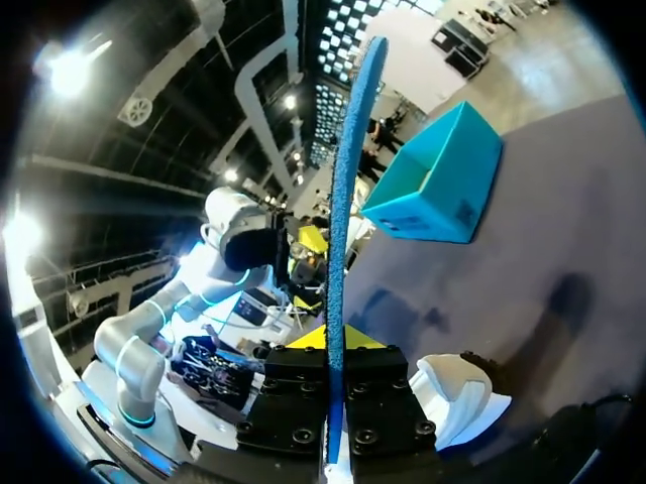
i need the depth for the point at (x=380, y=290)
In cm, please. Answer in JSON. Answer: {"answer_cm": 56.4}
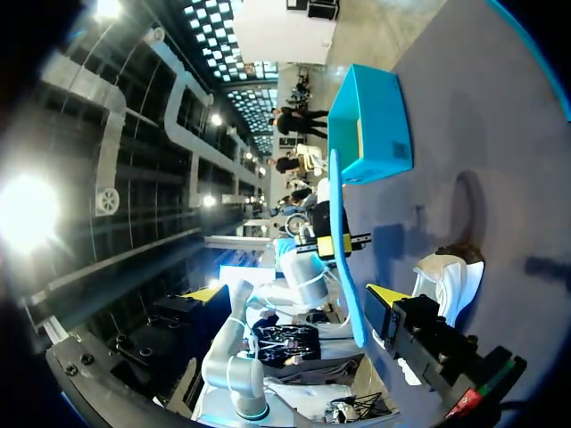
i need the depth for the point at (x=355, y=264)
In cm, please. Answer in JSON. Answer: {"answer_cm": 80.1}
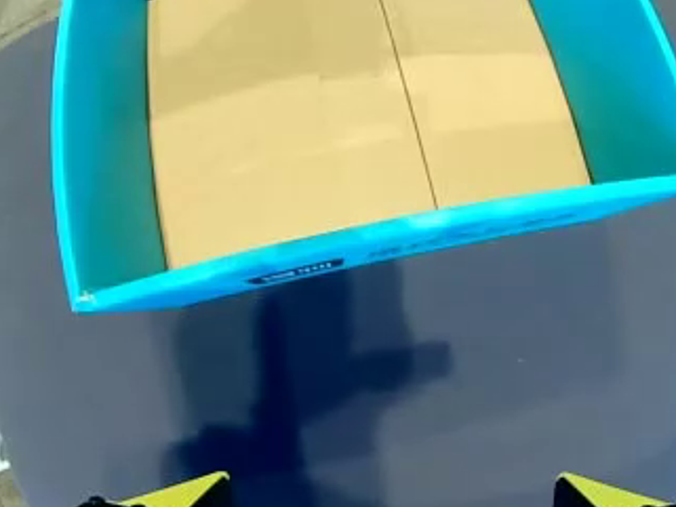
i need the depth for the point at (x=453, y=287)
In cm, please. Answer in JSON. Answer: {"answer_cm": 33.4}
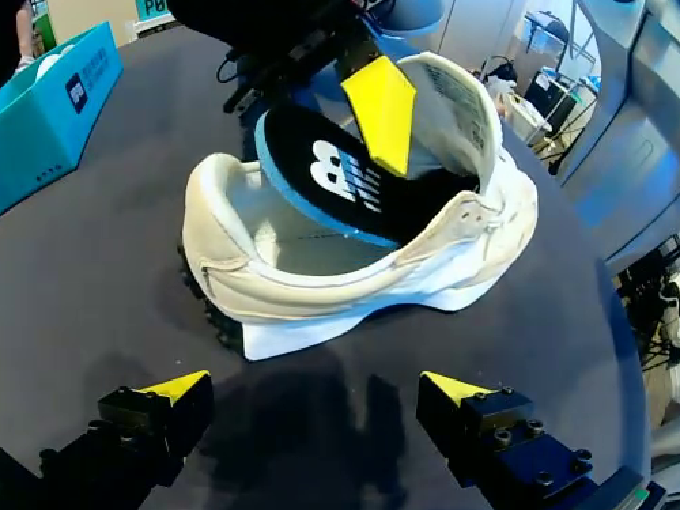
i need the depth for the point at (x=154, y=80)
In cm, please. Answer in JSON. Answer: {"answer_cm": 35.3}
